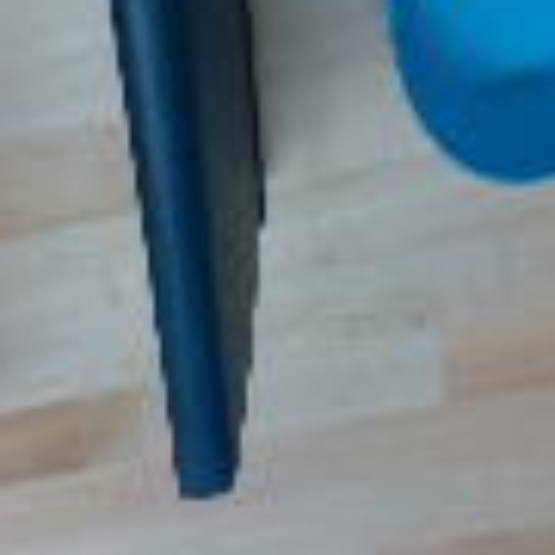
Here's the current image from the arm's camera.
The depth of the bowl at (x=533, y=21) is 32.9 centimeters.
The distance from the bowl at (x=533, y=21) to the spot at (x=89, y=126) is 19.9 centimeters.
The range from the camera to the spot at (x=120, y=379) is 39.8 centimeters.
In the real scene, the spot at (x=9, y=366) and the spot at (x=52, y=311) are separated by 3.6 centimeters, point to point.
